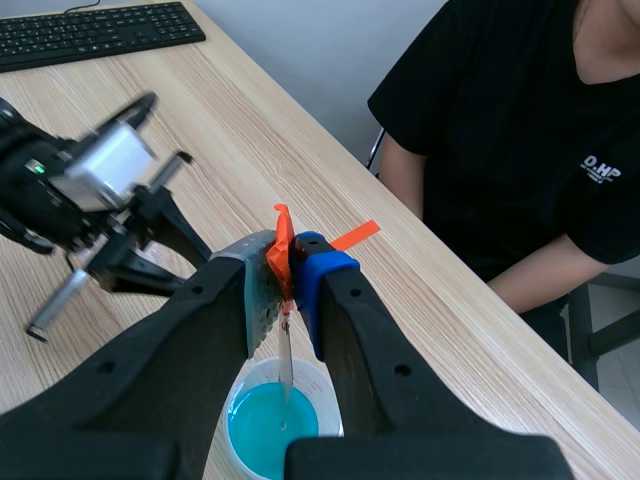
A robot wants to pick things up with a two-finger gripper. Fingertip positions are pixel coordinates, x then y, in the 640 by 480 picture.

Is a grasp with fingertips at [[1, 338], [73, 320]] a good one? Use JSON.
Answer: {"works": false, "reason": "finger_hits_object"}

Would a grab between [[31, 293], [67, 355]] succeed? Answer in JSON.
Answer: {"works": true}

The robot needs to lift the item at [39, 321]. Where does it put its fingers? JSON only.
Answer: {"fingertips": [[45, 283], [74, 350]]}

